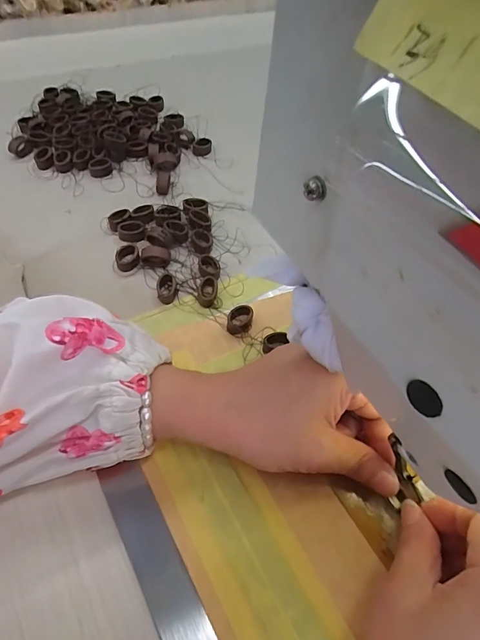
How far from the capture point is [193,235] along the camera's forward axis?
1.059 ft

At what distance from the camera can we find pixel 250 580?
7.73 inches

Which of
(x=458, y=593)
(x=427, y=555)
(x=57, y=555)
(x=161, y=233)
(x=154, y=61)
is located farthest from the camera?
(x=154, y=61)

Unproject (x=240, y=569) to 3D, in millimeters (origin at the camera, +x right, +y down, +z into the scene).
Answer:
(0, 121, 199)

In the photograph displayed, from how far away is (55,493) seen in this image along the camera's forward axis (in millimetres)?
218

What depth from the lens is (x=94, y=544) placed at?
20.6 cm

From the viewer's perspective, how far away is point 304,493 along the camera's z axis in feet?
0.728

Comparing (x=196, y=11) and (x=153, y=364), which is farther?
(x=196, y=11)

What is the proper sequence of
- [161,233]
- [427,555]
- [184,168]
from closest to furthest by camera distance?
[427,555]
[161,233]
[184,168]

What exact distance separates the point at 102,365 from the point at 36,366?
0.028 meters

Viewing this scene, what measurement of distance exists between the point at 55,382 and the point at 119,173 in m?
0.254

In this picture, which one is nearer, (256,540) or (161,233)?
(256,540)

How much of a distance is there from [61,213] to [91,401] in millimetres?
215

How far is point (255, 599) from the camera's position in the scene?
19.2cm

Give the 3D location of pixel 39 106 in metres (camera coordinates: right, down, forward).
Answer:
(-0.199, -0.212, 0.406)

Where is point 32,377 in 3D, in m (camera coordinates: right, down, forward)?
(-0.089, 0.025, 0.175)

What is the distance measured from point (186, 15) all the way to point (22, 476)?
2.221ft

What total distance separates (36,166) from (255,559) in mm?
357

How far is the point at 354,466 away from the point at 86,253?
9.30 inches

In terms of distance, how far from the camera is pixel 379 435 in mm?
220

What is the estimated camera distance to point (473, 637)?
13.9 centimetres

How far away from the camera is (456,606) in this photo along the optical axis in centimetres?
14.8

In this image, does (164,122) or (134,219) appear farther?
(164,122)
